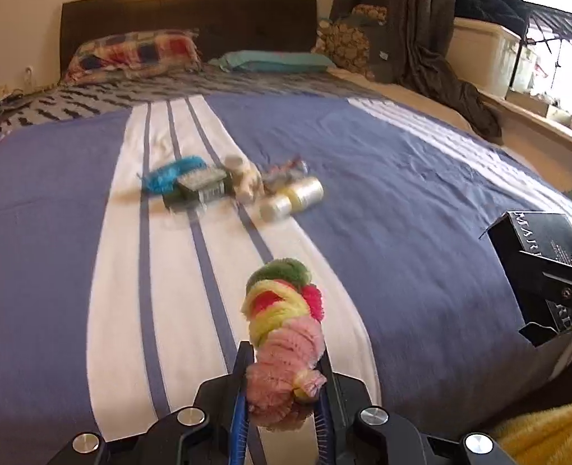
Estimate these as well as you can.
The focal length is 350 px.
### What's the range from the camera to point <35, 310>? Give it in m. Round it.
Approx. 0.22 metres.

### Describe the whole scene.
A black gripper holds a fuzzy, multicoloured bundle in pink, yellow, red and green above a bed with a blue and white striped cover. A small group of items lies together further back on the cover, and a black box is at the right. Pillows rest near the dark headboard, with dark fabric and a pale container in the background on the right.

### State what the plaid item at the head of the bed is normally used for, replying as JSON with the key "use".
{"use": "resting the head on while lying down or sleeping"}

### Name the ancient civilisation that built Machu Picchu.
The Inca civilisation built Machu Picchu.

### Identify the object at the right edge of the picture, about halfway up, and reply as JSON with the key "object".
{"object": "black box with light-coloured writing on it"}

